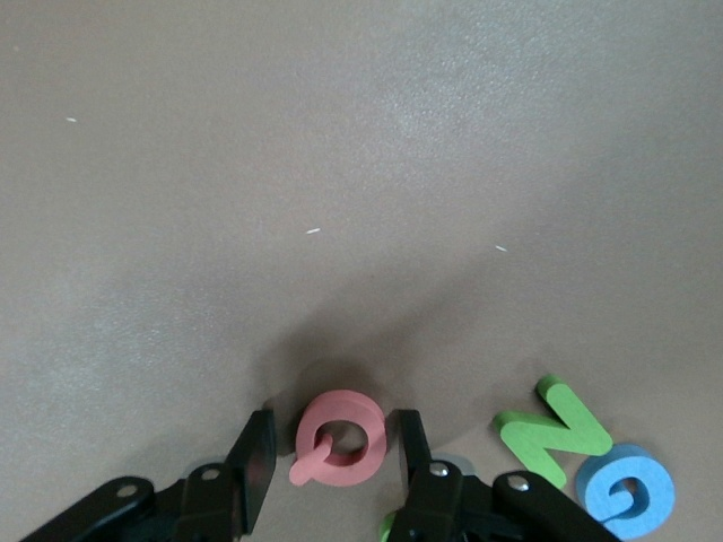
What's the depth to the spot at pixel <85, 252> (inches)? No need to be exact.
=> 6
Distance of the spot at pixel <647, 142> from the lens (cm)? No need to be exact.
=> 15
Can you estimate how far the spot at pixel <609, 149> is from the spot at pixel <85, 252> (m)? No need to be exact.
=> 0.18
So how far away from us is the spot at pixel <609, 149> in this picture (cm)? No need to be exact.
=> 15
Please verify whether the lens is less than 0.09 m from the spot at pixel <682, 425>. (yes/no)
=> No
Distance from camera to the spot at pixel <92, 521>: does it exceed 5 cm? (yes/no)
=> Yes
